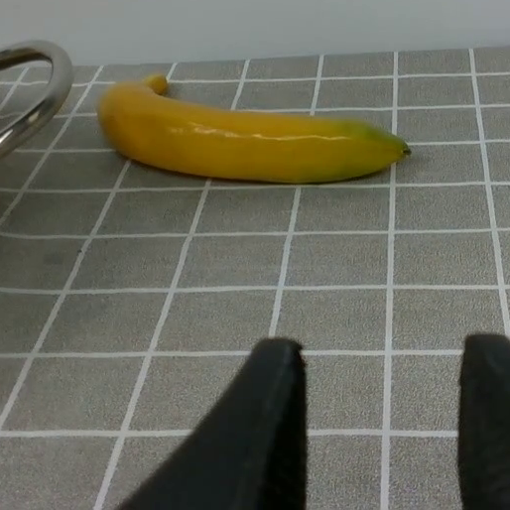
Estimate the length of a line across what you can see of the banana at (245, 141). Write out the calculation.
Physical span ≈ 16.1 cm
Edge pixels: (97, 107), (375, 171)
Span in pixels = √((375 - 97)² + (171 - 107)²) = 285 px
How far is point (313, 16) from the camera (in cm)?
58.3
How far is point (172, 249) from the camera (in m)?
0.418
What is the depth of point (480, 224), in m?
0.422
